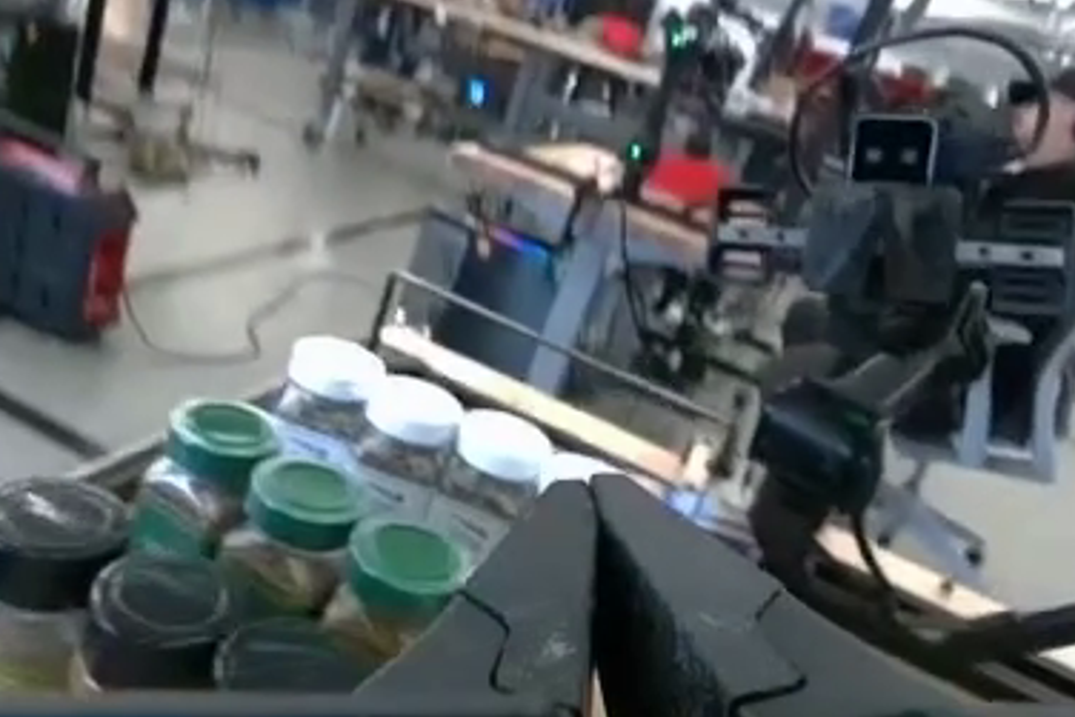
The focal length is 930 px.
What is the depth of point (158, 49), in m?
4.407
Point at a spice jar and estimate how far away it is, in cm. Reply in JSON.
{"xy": [52, 521], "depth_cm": 27.9}
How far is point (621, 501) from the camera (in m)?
0.095
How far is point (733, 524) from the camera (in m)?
0.662
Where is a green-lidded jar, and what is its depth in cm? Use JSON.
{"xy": [307, 504], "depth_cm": 32.9}
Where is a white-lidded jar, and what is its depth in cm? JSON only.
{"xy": [415, 415], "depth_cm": 42.4}
